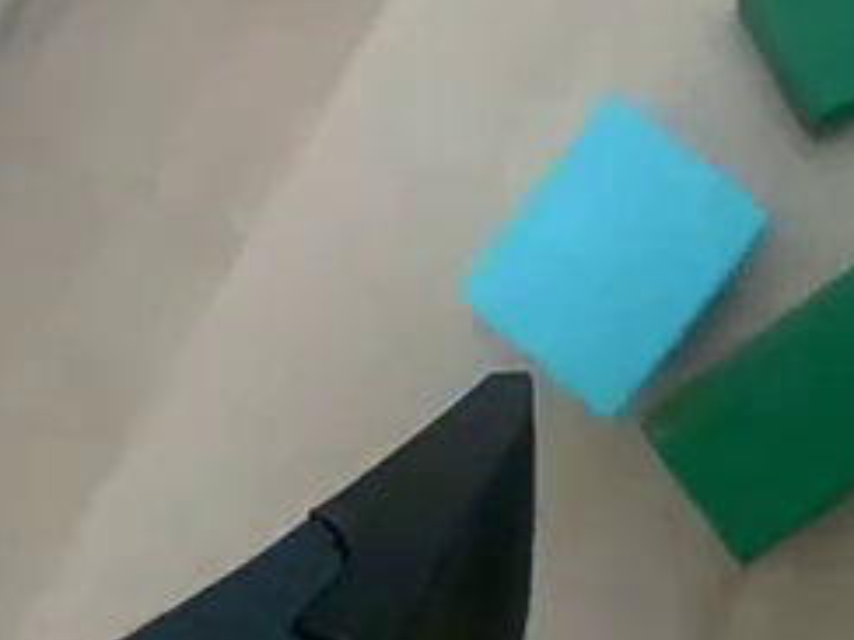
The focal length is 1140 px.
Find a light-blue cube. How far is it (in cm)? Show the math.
Position in the image: (614, 253)
Edge pixels: (532, 189), (699, 323)
Size in pixels = √((699 - 532)² + (323 - 189)²) = 214 px
True size ≈ 3.0 cm
Distance from the camera = focal length × true size / size in pixels = 1140 × 3.0 / 214 = 16.0 cm
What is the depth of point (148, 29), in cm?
18.2
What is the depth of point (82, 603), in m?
0.18
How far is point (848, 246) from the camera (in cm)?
17.2
